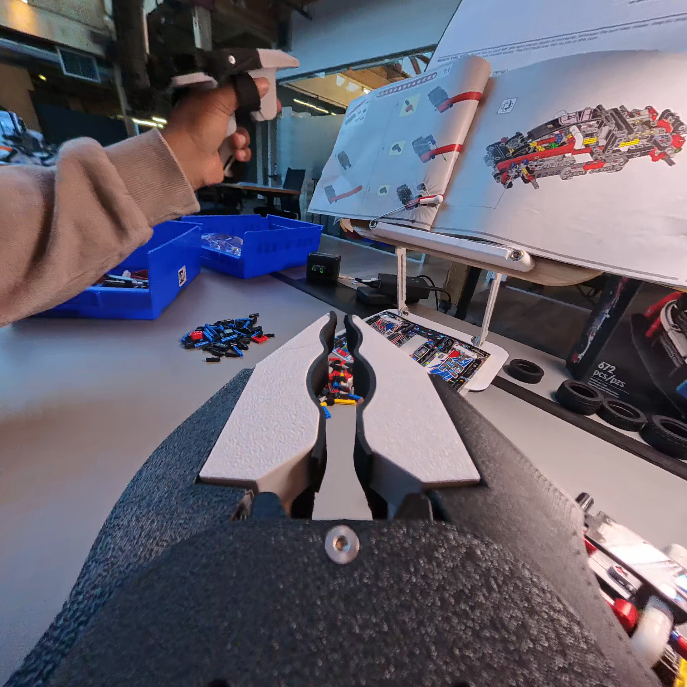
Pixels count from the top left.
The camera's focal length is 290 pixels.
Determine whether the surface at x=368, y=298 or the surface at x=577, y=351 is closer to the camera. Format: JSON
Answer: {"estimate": "surface at x=577, y=351"}
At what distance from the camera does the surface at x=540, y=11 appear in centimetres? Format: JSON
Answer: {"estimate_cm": 33.2}
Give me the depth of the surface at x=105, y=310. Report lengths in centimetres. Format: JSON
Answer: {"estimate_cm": 40.6}
